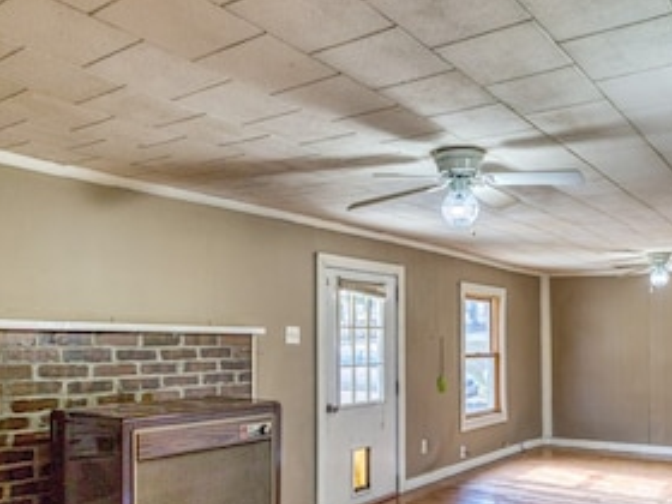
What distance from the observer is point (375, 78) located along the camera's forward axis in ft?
7.46

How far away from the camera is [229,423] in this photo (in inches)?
124

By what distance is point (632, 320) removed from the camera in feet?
25.0

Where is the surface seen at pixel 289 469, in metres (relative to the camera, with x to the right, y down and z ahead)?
(-0.31, 1.52, 4.55)

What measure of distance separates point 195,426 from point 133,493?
387mm

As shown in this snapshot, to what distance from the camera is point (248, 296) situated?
4489 mm

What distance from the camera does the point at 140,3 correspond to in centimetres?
189

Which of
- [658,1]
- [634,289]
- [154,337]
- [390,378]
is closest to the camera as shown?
[658,1]

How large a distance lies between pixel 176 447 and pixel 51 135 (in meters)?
1.41

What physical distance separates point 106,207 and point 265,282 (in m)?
1.20

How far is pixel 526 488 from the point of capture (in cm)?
576

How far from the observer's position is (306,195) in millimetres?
4138

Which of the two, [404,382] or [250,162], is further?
[404,382]

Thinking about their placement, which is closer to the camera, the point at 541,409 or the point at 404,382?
the point at 404,382

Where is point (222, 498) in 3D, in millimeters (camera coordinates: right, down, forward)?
(-521, 1157, 3079)

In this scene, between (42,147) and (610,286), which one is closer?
(42,147)

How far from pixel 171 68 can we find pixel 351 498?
382 centimetres

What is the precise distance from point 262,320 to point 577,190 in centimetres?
219

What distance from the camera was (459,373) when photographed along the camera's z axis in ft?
21.9

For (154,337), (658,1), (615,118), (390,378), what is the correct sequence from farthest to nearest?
1. (390,378)
2. (154,337)
3. (615,118)
4. (658,1)

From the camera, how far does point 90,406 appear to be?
346 centimetres

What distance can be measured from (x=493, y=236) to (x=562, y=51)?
356 centimetres

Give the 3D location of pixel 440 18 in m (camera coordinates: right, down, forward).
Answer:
(0.29, -0.61, 1.86)
